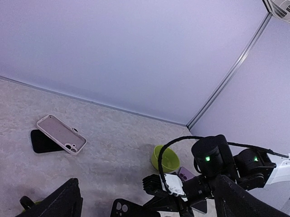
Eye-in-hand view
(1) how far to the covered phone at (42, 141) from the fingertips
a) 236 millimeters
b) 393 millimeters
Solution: b
